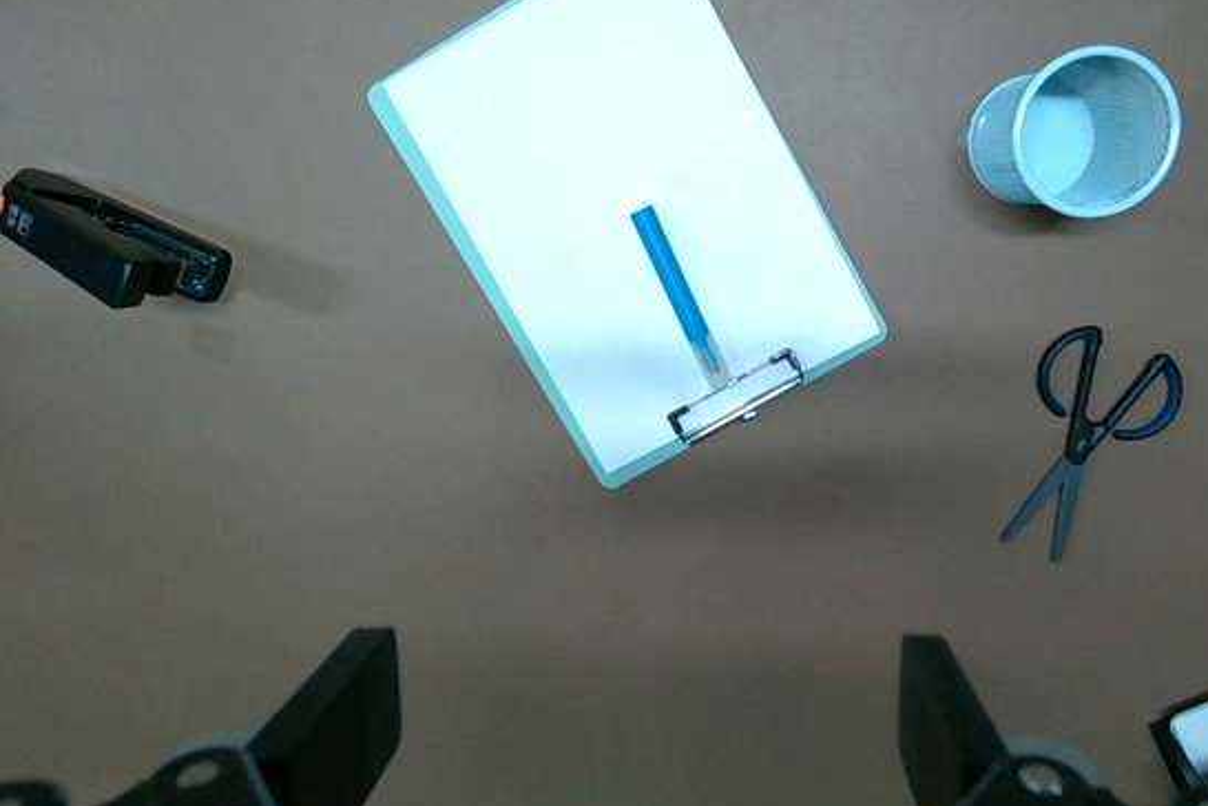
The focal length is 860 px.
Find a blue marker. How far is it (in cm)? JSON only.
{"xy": [647, 220], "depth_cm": 55.1}
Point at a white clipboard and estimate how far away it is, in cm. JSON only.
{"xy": [598, 98], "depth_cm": 55.1}
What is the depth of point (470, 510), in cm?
59.8
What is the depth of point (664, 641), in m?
0.610
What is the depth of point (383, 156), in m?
0.561
